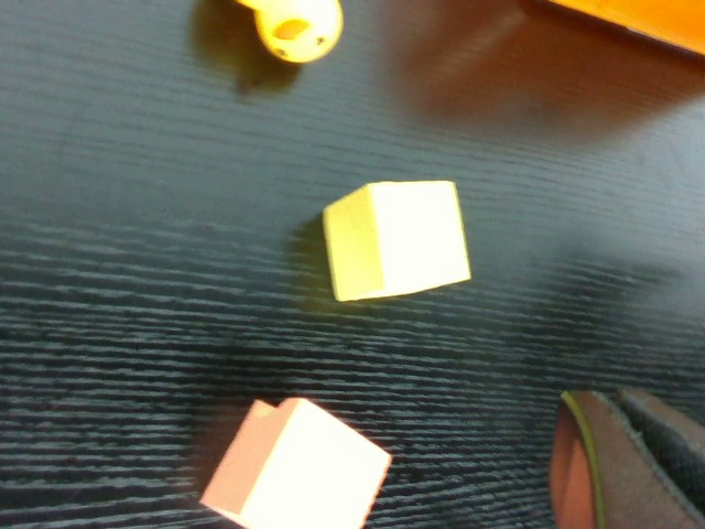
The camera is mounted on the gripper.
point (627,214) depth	35.3cm
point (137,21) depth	23.9cm
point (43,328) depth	20.3cm
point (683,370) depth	34.9cm
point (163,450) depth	21.3cm
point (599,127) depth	35.6cm
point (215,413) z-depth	22.4cm
